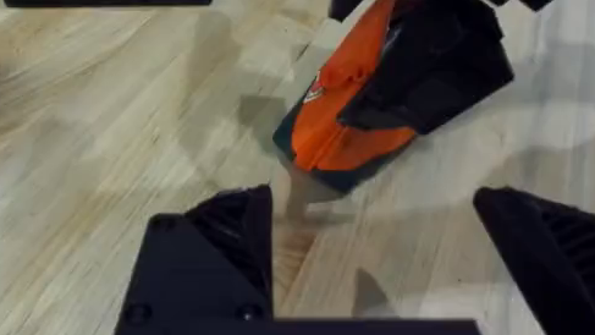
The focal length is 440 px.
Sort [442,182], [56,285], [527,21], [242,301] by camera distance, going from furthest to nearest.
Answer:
[527,21] → [442,182] → [56,285] → [242,301]

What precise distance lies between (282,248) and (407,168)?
0.459ft

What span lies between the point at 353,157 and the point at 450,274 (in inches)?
4.69

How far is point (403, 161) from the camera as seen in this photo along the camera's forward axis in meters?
0.398

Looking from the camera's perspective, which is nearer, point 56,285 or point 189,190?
point 56,285

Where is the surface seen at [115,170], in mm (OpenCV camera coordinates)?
(-135, 2, 323)

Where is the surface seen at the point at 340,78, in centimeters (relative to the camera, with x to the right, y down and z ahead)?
(3.1, -6.4, 32.5)

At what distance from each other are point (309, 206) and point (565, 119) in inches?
12.32

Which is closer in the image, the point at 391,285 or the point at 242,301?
the point at 242,301

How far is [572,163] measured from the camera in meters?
0.452

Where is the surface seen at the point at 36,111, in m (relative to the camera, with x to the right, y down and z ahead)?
(-0.200, -0.043, 0.331)

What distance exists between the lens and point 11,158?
1.008ft

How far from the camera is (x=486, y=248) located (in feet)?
1.222

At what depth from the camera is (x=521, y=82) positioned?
1.630 ft

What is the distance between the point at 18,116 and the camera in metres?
0.325

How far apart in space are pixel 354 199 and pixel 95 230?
0.196 metres

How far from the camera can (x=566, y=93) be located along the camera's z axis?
1.661ft

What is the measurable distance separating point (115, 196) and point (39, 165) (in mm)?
59

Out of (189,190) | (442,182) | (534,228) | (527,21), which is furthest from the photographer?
(527,21)

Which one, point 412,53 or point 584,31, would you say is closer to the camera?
point 412,53

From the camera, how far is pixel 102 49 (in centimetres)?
37.7

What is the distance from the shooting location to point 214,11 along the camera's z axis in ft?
1.425

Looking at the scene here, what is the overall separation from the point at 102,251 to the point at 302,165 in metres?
0.153
